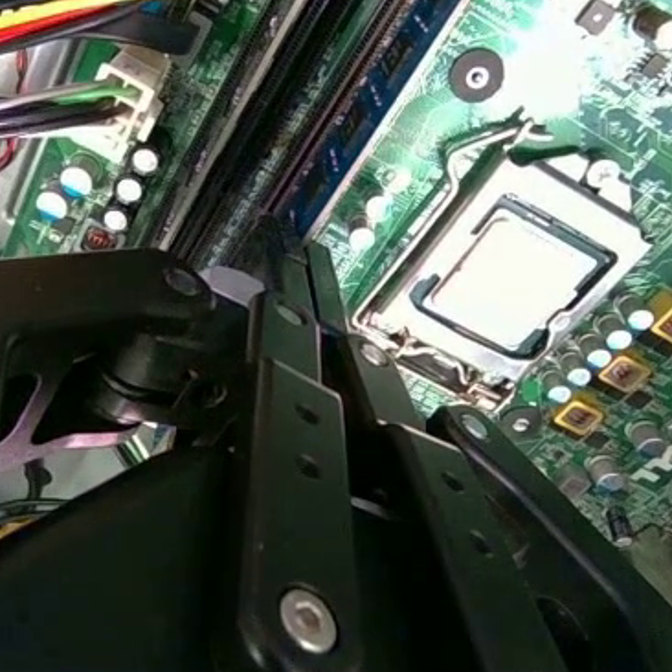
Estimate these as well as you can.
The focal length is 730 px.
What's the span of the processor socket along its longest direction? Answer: 7 cm.
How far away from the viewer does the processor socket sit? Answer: 18 cm.
